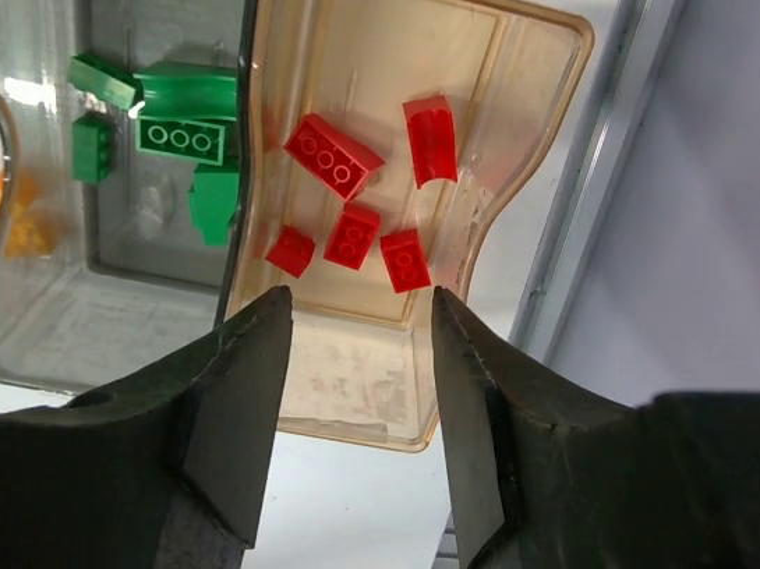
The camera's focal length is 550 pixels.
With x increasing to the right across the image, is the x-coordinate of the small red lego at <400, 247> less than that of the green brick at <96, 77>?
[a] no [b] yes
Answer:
a
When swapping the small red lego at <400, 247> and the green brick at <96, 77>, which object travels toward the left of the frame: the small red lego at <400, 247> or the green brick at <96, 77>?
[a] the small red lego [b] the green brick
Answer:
a
